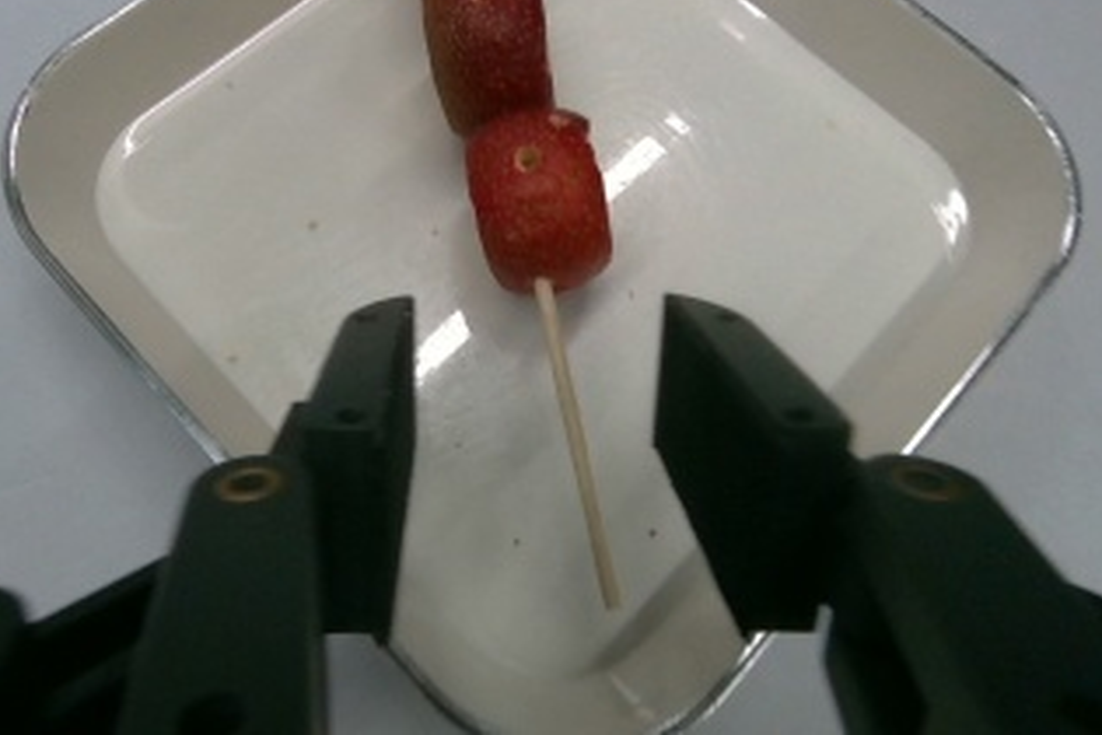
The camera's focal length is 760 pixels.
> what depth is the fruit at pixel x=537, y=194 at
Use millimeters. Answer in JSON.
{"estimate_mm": 114}
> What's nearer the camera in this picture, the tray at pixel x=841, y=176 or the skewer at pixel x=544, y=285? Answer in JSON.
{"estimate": "skewer"}
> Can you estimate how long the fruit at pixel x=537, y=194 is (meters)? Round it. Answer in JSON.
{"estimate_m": 0.03}
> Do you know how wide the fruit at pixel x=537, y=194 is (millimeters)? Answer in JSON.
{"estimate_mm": 20}
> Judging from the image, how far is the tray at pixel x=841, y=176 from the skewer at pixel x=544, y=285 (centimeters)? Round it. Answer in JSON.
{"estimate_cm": 8}
